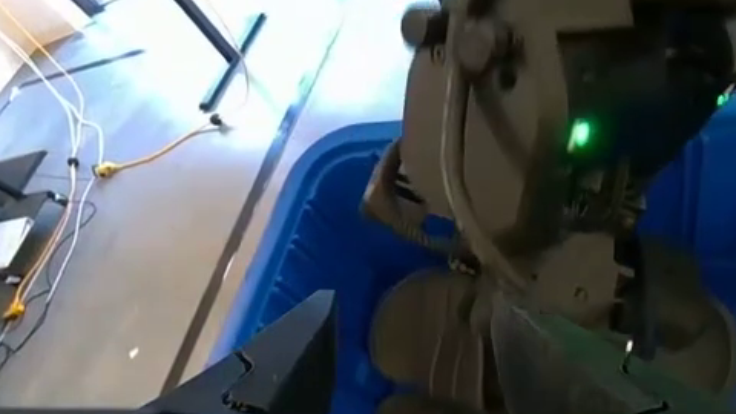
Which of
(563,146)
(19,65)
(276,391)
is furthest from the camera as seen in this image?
(19,65)

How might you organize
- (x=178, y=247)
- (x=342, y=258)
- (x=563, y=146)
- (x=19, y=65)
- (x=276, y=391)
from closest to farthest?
(x=276, y=391) → (x=563, y=146) → (x=342, y=258) → (x=178, y=247) → (x=19, y=65)

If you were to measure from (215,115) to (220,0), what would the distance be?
4.387 ft

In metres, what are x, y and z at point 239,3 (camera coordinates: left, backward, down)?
(0.843, -3.314, -1.334)

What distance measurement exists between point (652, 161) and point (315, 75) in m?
2.37

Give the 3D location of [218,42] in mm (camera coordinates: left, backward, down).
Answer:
(817, -2746, -898)

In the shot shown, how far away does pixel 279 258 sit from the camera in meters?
0.33

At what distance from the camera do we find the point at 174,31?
3565mm

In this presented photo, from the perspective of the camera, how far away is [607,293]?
200mm

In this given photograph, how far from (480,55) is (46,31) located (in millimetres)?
5406

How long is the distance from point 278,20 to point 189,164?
3.429ft

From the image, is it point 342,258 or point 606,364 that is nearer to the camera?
point 606,364

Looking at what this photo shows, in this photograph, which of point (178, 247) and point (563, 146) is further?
point (178, 247)

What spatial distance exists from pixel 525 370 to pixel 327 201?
11.02 inches

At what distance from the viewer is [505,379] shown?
97 mm

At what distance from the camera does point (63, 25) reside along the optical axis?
443.6cm

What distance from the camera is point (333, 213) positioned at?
364mm

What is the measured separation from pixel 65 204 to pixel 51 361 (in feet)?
3.35

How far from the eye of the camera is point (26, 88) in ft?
14.20

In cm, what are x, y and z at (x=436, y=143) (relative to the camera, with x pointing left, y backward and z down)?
(-2.3, -17.1, -2.2)

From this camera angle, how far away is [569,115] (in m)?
0.14

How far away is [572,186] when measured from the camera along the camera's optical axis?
6.36 inches

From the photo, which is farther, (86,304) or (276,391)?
(86,304)
